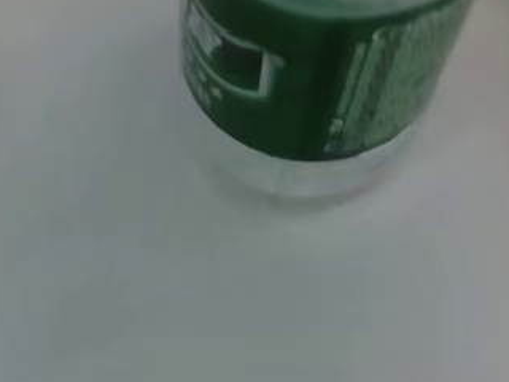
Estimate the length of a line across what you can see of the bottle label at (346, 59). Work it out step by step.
Real size: about 5.2 cm
Edges: (182, 37), (440, 72)
Size in pixels = sqrt((440 - 182)^2 + (72 - 37)^2) = 260 px
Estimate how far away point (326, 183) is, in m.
0.221
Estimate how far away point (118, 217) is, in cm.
23.9
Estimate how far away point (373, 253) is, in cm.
23.3
